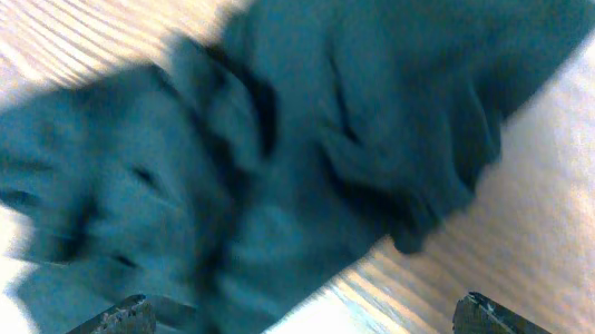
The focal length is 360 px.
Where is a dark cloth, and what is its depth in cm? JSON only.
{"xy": [210, 177], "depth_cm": 18.5}
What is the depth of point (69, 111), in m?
0.193
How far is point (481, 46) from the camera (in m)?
0.220
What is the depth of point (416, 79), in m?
0.212
